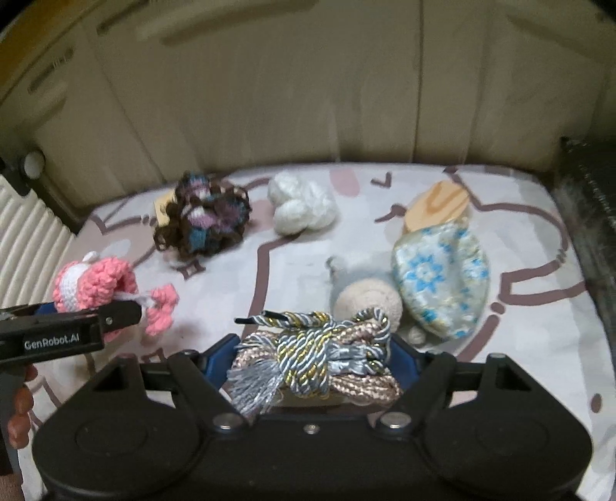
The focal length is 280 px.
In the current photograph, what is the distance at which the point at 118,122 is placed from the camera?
0.259m

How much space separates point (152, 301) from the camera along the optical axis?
0.624 feet

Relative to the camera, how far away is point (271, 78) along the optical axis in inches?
9.73

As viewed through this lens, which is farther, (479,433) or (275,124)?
(275,124)

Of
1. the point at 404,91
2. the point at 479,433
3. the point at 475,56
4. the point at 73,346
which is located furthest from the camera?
the point at 404,91

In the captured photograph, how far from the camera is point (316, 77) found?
243 mm

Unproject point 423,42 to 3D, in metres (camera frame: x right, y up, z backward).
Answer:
(0.107, 0.221, -0.199)

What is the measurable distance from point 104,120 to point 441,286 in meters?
0.408

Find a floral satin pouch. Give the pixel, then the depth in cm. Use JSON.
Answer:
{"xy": [442, 278], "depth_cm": 17.8}

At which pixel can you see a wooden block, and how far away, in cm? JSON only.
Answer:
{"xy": [439, 204], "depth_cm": 24.8}

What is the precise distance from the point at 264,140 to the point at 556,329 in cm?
36.2

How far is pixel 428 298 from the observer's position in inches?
6.79

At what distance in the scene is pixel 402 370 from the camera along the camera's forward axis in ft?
0.338

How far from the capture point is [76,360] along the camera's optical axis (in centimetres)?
22.4

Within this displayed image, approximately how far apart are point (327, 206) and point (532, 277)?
0.649 feet

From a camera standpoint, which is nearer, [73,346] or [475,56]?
[73,346]

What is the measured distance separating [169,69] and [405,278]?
0.311m

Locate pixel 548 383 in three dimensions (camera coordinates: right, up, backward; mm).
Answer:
(179, -87, -151)

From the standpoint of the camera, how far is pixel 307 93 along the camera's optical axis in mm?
260
